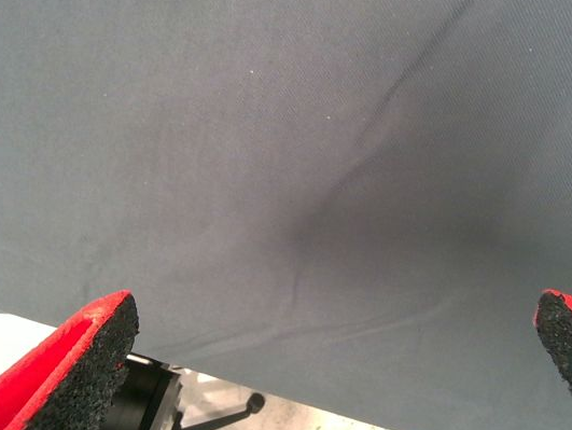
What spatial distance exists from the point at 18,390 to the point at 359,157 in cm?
16.0

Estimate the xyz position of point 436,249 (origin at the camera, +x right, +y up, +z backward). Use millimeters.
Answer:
(79, -18, -215)

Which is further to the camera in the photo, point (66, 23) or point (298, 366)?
point (298, 366)

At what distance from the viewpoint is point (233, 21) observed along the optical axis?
0.575 feet

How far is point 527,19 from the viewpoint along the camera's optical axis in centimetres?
16.3

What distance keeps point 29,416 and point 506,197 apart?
0.203 metres

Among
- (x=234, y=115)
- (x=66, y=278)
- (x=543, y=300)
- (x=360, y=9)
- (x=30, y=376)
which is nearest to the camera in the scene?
(x=30, y=376)

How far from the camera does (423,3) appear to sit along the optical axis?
6.48 inches

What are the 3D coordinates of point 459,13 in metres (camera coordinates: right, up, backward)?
(0.071, 0.082, -0.165)

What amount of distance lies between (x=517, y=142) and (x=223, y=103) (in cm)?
13.7

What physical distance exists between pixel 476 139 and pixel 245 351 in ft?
0.594

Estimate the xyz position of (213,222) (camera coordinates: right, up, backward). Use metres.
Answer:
(-0.038, -0.004, -0.221)

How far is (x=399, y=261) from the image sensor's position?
22.1cm

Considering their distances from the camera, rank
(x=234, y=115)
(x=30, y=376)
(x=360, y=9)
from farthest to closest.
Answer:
1. (x=234, y=115)
2. (x=360, y=9)
3. (x=30, y=376)

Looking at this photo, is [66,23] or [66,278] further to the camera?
[66,278]

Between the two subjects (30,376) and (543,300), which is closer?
(30,376)

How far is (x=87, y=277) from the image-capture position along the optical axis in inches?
9.63

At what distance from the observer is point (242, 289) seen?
0.786 ft

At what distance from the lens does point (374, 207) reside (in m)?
0.208

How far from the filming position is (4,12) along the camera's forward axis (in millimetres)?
182

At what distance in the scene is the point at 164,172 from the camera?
210mm

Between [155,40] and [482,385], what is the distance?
0.266m

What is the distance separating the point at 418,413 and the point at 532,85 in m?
0.211
